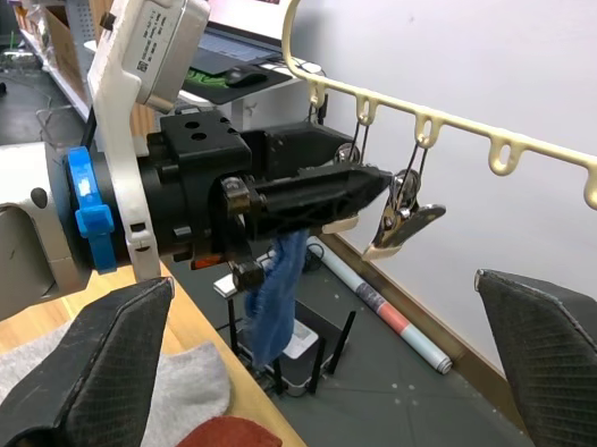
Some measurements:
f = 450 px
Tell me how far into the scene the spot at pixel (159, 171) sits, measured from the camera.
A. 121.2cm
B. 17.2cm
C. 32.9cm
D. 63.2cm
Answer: B. 17.2cm
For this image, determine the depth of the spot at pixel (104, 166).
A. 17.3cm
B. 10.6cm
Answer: A. 17.3cm
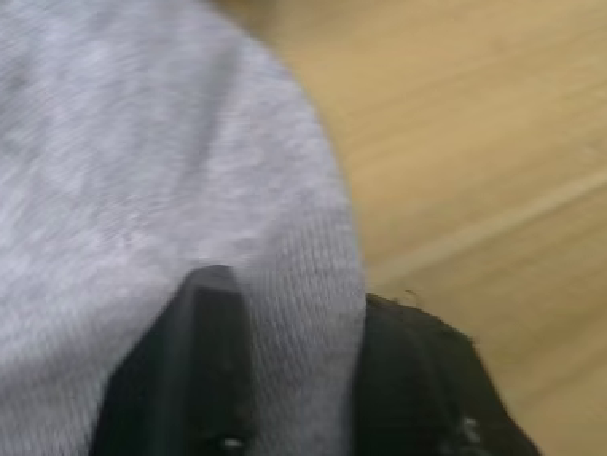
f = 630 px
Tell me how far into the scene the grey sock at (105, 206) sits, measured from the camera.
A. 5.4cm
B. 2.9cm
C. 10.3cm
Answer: C. 10.3cm
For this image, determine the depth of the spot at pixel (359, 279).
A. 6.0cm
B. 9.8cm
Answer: B. 9.8cm
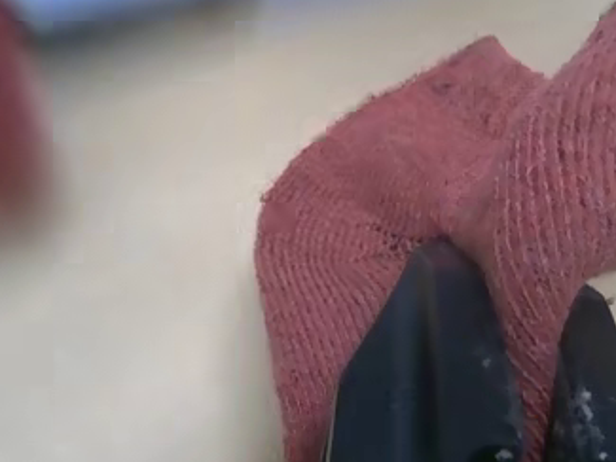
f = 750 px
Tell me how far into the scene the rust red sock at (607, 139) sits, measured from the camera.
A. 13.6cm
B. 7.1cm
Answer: B. 7.1cm
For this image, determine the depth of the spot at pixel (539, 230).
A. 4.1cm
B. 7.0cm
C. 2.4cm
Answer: B. 7.0cm
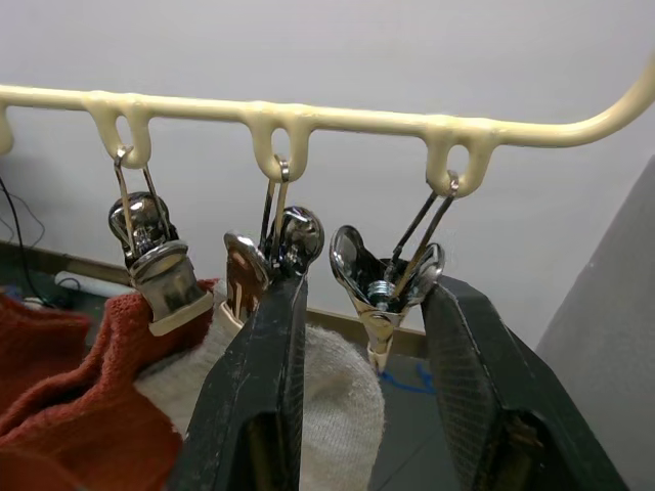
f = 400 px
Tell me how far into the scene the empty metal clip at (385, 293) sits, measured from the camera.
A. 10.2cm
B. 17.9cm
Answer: A. 10.2cm
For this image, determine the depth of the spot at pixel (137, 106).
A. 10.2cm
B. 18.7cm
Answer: A. 10.2cm
